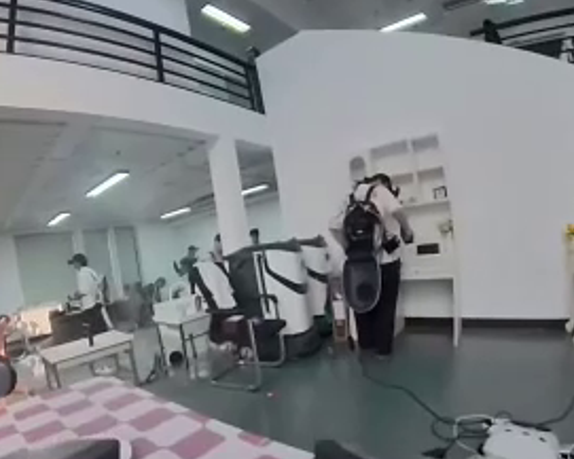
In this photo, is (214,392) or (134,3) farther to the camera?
(134,3)

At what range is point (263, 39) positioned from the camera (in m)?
5.936

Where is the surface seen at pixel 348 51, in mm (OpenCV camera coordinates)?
(754, -2040, 3626)

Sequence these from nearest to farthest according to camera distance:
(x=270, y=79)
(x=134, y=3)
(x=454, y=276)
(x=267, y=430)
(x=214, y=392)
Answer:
(x=267, y=430) < (x=214, y=392) < (x=454, y=276) < (x=134, y=3) < (x=270, y=79)

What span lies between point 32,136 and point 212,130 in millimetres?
1919

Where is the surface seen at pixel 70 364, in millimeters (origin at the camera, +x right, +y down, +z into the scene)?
(-1498, 930, 1771)

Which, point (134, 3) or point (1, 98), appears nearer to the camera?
point (1, 98)

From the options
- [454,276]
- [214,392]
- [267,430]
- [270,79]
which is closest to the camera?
[267,430]

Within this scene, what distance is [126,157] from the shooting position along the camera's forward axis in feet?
13.030

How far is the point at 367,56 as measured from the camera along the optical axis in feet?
11.539

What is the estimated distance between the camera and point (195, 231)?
238.45 inches

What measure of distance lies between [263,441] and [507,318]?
3285mm

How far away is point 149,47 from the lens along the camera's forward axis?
10.220ft

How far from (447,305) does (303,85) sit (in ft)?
9.761

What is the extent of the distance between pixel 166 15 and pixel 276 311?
3.760 m

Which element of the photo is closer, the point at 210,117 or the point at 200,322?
the point at 200,322

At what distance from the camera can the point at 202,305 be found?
119.09 inches

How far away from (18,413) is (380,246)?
2.461 metres

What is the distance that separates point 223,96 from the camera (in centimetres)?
420.6

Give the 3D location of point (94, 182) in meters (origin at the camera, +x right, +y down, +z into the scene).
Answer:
(-2.802, -0.789, 4.226)

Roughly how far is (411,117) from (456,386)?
254.0 cm

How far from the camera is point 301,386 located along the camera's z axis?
217.4 centimetres

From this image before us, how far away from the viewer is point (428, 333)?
9.976ft
